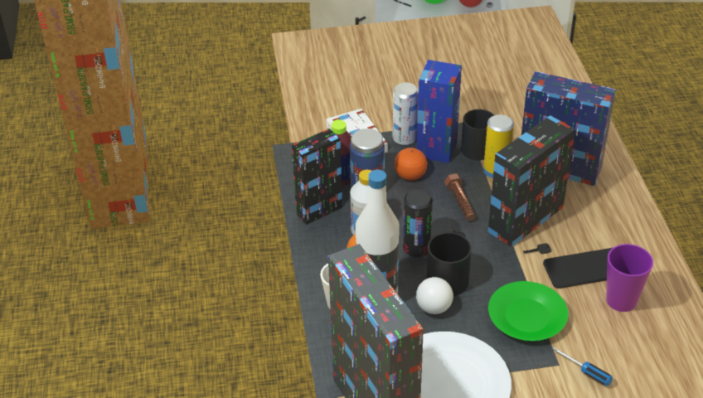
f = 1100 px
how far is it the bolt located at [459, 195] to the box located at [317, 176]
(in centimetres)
30
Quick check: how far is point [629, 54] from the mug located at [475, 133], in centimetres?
203
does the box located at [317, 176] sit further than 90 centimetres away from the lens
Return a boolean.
True
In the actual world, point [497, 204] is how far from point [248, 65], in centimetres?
217
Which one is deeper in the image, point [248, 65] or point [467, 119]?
point [248, 65]
